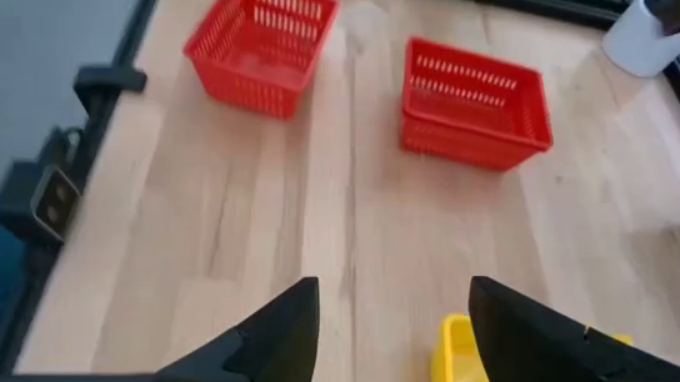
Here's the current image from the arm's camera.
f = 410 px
Would the red basket near (474, 97) go between two walls 0.08 metres apart?
Answer:
no
